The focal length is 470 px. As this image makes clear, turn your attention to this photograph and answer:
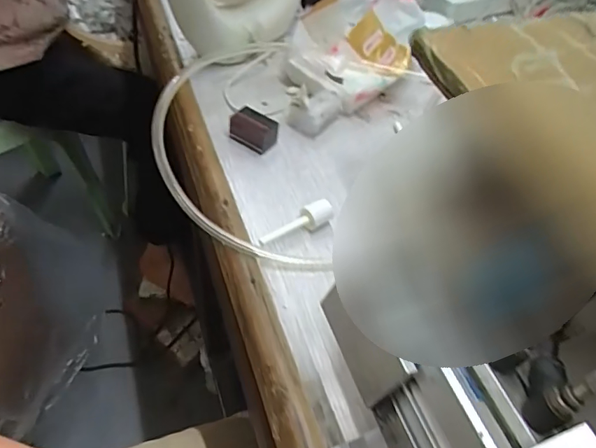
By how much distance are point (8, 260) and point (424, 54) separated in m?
0.58

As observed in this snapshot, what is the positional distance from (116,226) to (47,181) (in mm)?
306

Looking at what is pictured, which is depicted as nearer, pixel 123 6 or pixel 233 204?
pixel 233 204

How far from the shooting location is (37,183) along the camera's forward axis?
4.429 ft

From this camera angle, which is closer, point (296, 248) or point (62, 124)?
point (296, 248)

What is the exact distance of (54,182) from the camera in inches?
52.88

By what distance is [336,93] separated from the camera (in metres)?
0.45

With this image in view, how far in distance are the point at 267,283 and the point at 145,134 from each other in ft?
2.06

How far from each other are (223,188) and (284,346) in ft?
0.45

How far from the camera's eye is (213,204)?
14.50 inches

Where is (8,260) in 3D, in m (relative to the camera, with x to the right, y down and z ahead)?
(-0.381, 0.048, 0.624)

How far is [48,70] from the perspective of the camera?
29.94 inches

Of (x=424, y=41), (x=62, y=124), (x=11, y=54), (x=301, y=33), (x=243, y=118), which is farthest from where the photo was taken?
(x=62, y=124)

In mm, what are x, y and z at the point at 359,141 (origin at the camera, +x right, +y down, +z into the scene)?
(57, -77, 443)

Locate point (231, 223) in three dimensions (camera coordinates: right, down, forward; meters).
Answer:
(-0.050, 0.000, 0.360)

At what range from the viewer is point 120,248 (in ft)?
4.02

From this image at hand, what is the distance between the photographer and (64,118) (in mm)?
823

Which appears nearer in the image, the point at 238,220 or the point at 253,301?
the point at 253,301

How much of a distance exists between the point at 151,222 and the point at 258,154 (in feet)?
2.61

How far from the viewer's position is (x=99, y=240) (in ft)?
4.01

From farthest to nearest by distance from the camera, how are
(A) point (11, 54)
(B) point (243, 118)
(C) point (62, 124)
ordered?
(C) point (62, 124), (A) point (11, 54), (B) point (243, 118)

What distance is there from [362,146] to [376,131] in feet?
0.11

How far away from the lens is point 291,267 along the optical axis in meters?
0.34
